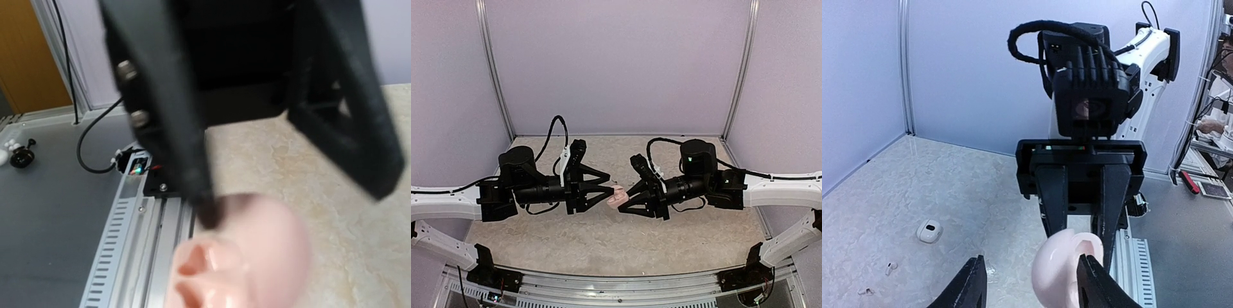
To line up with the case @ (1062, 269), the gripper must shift right.
